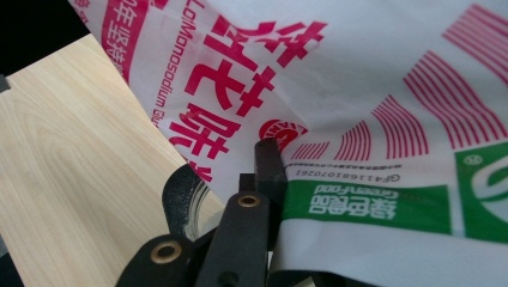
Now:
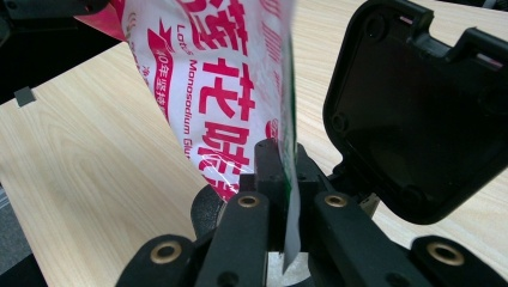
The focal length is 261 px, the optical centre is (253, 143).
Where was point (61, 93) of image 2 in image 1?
[38, 81]
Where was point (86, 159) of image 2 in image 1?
[64, 148]
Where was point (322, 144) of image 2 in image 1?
hidden
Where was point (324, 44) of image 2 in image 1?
hidden
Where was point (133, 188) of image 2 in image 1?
[113, 176]
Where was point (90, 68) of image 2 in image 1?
[69, 54]
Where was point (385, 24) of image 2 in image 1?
out of view
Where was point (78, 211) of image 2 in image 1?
[55, 201]
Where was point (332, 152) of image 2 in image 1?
hidden
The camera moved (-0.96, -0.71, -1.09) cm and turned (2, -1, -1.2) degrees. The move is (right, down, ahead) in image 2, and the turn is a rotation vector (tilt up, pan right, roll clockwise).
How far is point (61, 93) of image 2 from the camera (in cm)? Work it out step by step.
Same point in image 1: (38, 81)
Lens distortion: small
Without the rotation = (38, 81) rotated by (-2, 1, 1.2) degrees = (48, 87)
Disparity in x = 48 − 61 = -13 px
Pixels from centre = 48 − 253 = -205 px
Depth = (focal length × move right − pixels from centre × move ahead) ÷ disparity = (261 × (-0.96) − (-205) × (-1.09)) ÷ (-13) = (-250.56 − 223.45) ÷ (-13) = -474.01 ÷ (-13) = 36.5 cm
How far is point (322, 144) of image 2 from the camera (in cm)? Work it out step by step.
Same point in image 1: hidden, so can't triangulate
Depth by eye ≈ 25.6 cm
